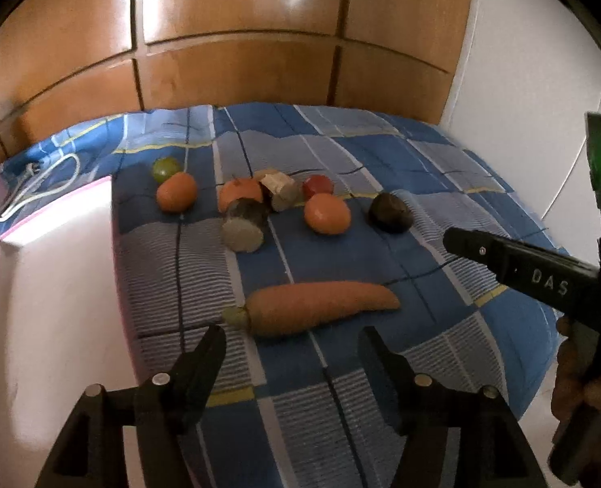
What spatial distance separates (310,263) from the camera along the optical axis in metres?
0.186

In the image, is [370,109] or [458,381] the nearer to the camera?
[458,381]

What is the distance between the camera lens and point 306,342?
0.141m

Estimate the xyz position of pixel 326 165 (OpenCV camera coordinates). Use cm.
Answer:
(3.2, -9.5, 29.2)

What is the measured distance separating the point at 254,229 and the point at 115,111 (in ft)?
1.415

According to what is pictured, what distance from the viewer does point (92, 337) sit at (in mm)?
115

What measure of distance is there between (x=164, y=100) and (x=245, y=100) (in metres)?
0.162

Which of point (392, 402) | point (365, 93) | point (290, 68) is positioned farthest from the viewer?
point (365, 93)

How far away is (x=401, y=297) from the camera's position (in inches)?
6.72

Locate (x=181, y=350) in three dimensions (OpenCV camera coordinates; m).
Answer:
(-0.071, 0.063, 0.126)

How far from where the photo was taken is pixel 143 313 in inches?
5.44

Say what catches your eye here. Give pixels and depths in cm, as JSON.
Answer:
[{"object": "green fruit", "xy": [167, 169], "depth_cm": 22.8}, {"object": "carrot", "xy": [314, 305], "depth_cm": 13.7}, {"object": "red tomato", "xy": [318, 186], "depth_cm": 23.1}, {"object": "dark round fruit", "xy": [389, 212], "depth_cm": 21.6}]

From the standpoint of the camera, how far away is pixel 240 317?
13.0 cm

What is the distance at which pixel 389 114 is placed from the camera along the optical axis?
550 mm

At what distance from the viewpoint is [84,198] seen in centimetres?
18.8

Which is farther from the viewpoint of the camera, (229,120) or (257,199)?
(229,120)

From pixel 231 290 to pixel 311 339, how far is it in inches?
2.44

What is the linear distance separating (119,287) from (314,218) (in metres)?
0.151
